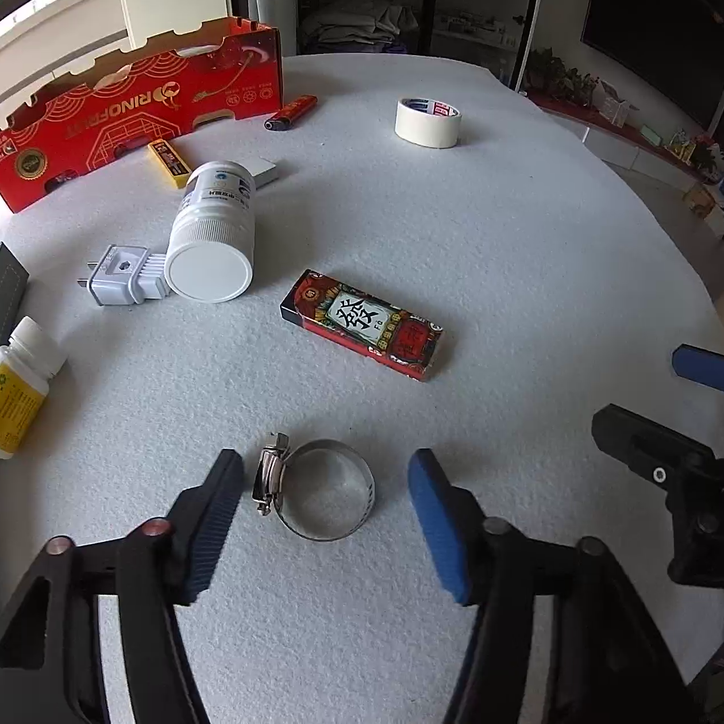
Operator: The red mahjong-print box at (362, 324) to the red cardboard box at (132, 126), how far?
Robot: 277 millimeters
Operator: How far into the scene is the red cardboard box at (132, 126), counting from the camera?
Robot: 218 millimeters
Operator: Distance, the white plug adapter at (117, 276) to the yellow cutter at (168, 162)?
Robot: 128 millimeters
Operator: Find the depth of the metal hose clamp at (315, 497).
Robot: 119 millimeters
Operator: What's farther from the viewpoint: the red mahjong-print box at (362, 324) or the lighter at (290, 113)?
Robot: the lighter
Operator: How far is the yellow cutter at (168, 162) from where the picture was taken?
Robot: 211 millimeters
Operator: Let me know the length of the red mahjong-print box at (362, 324).
Robot: 64 millimeters
